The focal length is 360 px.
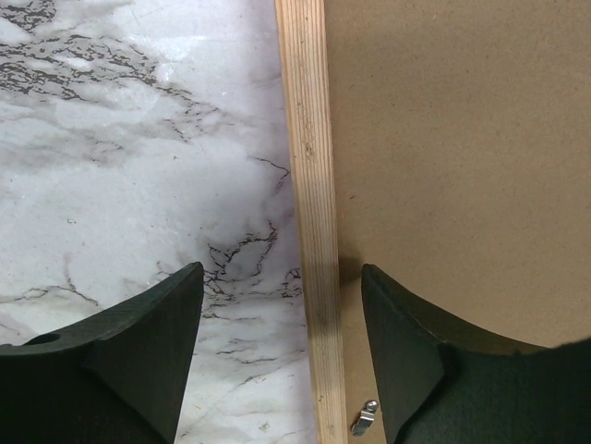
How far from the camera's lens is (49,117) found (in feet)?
0.448

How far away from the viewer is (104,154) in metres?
0.143

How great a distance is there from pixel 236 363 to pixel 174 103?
0.126 meters

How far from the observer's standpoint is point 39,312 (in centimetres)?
16.6

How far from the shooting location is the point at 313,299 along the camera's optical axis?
0.149m

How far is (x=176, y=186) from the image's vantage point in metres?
0.149

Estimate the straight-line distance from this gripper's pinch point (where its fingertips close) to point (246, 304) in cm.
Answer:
3.3

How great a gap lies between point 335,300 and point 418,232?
0.147 ft

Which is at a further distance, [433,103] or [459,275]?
[459,275]

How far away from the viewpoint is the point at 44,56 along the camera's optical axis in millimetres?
129

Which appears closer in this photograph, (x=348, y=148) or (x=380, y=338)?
(x=380, y=338)

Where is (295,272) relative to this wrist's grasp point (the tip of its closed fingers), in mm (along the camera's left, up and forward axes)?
(-5, -2, 17)

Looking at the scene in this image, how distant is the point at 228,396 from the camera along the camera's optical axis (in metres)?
0.190

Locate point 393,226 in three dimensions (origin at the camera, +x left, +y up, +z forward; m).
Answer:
(-0.039, 0.000, 0.149)

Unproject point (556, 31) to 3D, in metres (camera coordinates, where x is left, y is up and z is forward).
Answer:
(-0.091, 0.069, 0.127)

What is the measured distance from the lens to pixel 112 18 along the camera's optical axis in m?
0.126

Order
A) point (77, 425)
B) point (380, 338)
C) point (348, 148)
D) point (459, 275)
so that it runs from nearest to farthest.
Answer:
1. point (77, 425)
2. point (380, 338)
3. point (348, 148)
4. point (459, 275)

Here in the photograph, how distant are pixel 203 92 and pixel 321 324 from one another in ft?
0.342

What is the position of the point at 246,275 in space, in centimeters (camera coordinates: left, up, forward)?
(2.4, -2.2, 16.5)

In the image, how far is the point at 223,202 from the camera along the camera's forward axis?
6.00 inches

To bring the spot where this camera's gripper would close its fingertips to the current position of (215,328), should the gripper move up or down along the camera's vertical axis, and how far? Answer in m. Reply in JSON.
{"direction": "down", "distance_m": 0.031}

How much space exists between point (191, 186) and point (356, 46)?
83 millimetres

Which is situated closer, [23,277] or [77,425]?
[77,425]

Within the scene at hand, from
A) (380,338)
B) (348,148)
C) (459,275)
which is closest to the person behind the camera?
(380,338)

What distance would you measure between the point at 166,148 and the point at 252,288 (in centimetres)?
7.1

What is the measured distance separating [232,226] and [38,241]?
0.274 ft

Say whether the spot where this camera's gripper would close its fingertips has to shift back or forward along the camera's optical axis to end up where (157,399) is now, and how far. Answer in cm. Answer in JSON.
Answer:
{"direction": "back", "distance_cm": 5.0}
